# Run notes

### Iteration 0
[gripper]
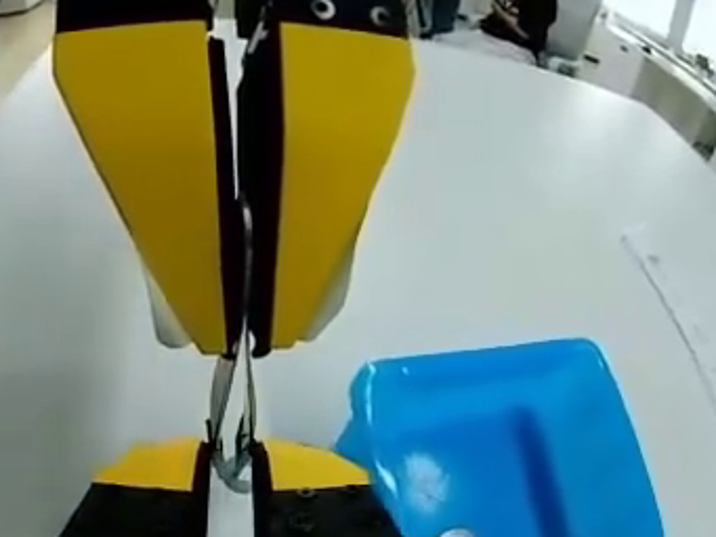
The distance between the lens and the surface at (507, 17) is one hundred seventy-six centimetres.

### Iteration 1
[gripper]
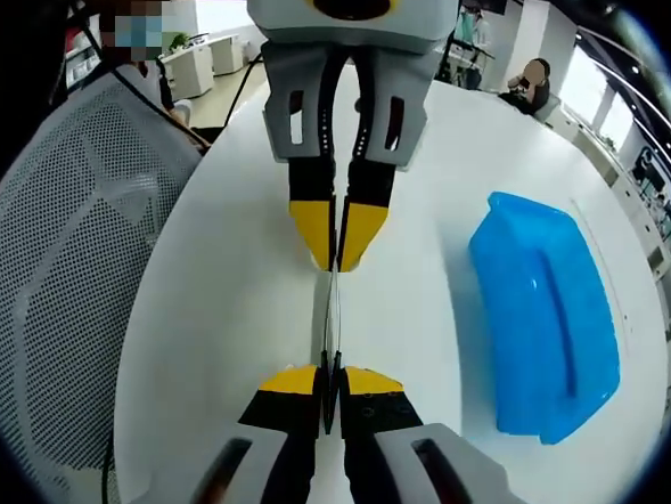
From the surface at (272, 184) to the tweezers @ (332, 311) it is thirteen centimetres.
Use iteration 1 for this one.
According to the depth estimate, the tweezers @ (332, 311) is fourteen centimetres from the camera.
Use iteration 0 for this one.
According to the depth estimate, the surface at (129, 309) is twenty centimetres from the camera.
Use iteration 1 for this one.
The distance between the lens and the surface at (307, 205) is twelve centimetres.
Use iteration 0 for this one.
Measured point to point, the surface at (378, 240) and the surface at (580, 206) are twenty-three centimetres apart.
